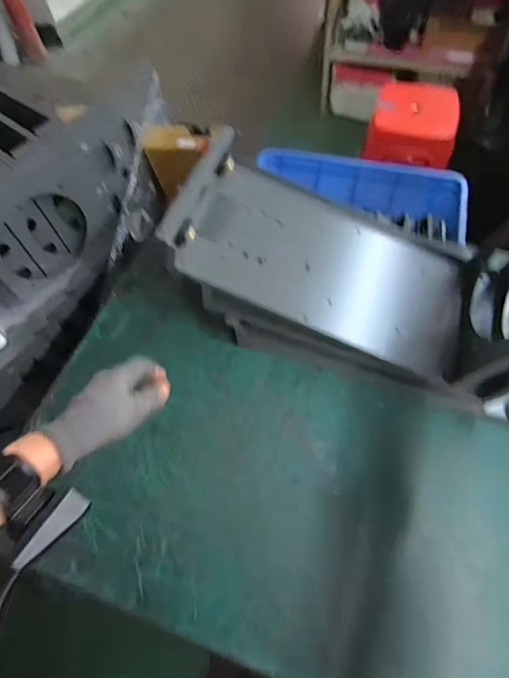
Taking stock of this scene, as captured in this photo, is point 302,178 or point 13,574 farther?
point 302,178

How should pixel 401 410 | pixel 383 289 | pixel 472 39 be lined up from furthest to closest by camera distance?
1. pixel 472 39
2. pixel 383 289
3. pixel 401 410

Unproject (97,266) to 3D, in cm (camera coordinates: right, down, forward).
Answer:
(-39.1, -18.0, 101.7)

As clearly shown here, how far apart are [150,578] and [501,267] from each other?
2.501 ft

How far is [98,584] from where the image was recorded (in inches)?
21.61

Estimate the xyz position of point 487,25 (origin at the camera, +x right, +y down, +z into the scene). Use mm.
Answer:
(1074, -1450, 1890)

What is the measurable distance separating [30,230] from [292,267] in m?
0.608

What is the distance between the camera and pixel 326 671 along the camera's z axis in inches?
19.68

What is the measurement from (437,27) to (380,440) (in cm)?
226.4

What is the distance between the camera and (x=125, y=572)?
55.7cm

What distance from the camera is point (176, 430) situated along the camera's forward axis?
0.653m

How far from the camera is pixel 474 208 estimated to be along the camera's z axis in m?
2.283

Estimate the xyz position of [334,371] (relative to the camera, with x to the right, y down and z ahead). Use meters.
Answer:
(0.136, 0.055, 0.694)

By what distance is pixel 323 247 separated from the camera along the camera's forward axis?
71.4 centimetres

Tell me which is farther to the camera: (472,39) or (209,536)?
(472,39)

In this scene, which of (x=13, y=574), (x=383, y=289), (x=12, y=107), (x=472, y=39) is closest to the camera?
(x=13, y=574)

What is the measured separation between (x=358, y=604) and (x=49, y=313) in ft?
2.775

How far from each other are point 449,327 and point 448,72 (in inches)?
80.45

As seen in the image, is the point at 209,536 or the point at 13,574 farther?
the point at 209,536

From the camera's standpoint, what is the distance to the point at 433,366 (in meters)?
0.662

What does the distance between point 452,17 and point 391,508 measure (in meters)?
2.340

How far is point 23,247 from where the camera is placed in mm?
892

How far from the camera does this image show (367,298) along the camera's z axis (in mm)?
701
